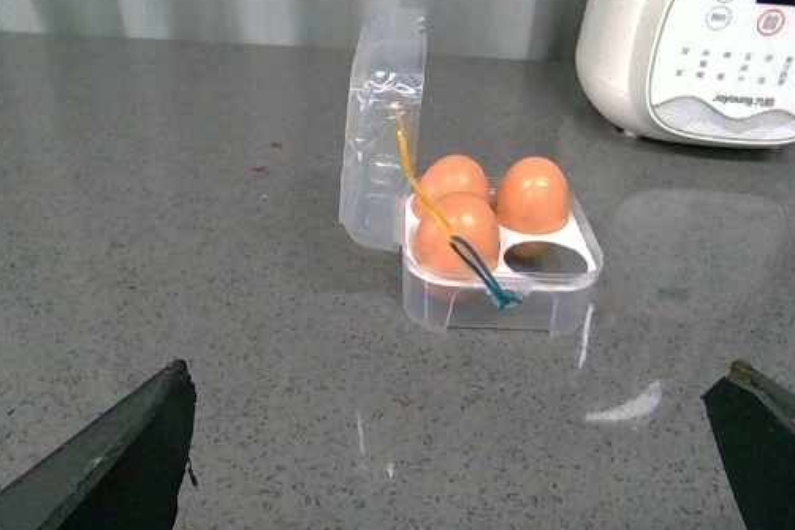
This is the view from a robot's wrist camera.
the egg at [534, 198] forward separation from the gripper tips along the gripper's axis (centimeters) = 22.3
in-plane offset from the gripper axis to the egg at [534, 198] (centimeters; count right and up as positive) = 6.4, -7.2
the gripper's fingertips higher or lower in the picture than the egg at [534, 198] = lower
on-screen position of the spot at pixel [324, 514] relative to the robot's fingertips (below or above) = below
